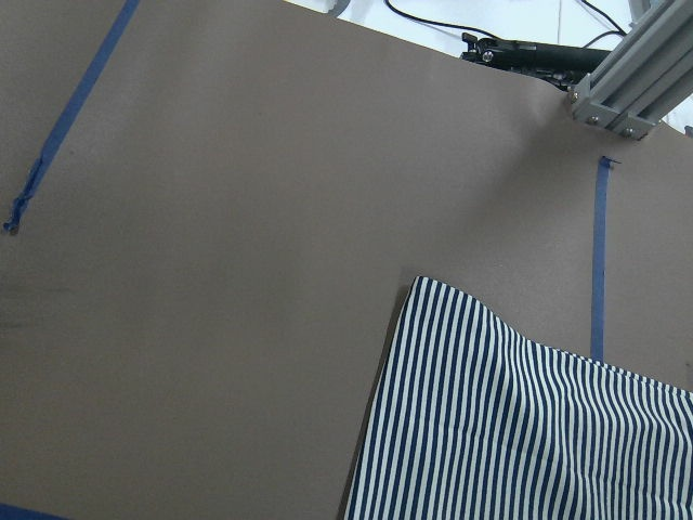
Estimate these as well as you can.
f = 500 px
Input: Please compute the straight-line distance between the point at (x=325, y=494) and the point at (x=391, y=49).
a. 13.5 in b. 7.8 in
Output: a
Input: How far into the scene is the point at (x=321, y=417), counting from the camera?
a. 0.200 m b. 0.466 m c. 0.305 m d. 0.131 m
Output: c
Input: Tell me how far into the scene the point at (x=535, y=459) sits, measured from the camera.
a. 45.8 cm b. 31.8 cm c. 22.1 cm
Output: b
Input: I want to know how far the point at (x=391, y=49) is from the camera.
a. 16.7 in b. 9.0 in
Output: a
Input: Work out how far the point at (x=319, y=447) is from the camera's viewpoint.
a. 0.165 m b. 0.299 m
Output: b
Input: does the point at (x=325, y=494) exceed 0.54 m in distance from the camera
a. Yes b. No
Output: b
